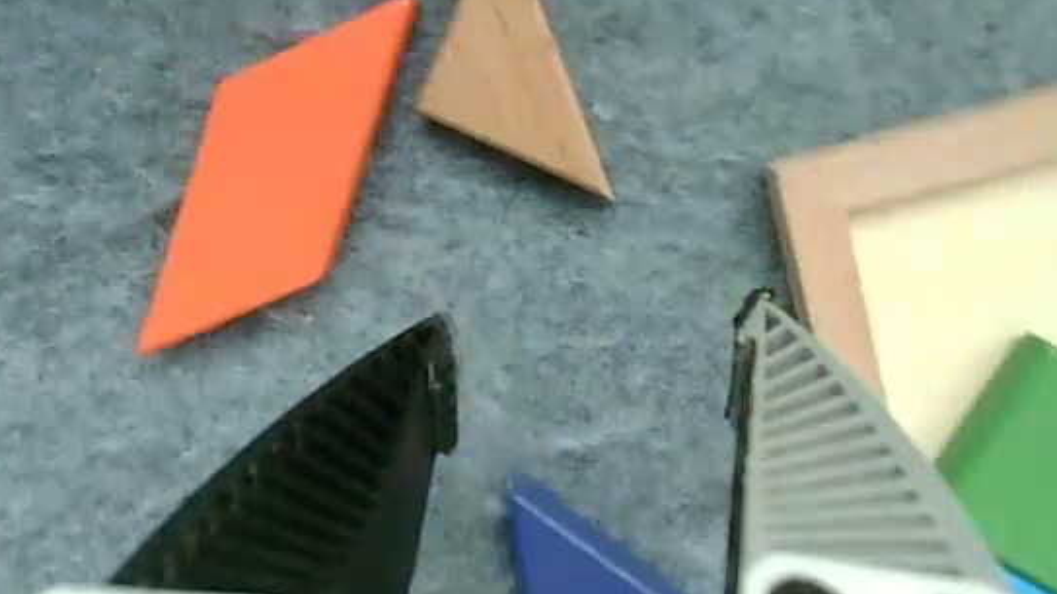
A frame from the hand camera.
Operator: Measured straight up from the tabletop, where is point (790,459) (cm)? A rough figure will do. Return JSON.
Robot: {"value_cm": 6}
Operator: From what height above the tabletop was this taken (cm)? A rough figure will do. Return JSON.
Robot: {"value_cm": 15}
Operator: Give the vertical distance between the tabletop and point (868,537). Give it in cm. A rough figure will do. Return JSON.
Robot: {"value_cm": 7}
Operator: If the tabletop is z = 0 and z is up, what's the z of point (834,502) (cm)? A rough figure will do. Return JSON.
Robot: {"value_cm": 7}
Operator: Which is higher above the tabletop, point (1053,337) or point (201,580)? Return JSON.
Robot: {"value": "point (201,580)"}
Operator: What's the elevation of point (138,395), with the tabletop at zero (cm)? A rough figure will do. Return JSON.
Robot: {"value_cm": 0}
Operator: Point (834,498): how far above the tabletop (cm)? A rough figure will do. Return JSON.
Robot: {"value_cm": 7}
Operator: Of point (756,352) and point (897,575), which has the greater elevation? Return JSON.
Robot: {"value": "point (897,575)"}
